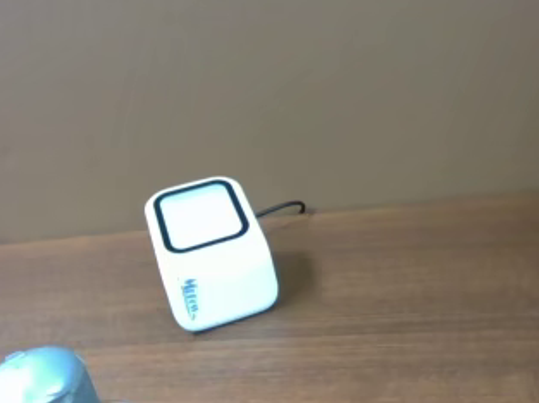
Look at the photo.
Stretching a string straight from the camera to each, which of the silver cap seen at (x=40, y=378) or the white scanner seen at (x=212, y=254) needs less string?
the silver cap
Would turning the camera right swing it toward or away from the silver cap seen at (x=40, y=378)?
away from
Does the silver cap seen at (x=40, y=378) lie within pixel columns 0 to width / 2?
yes
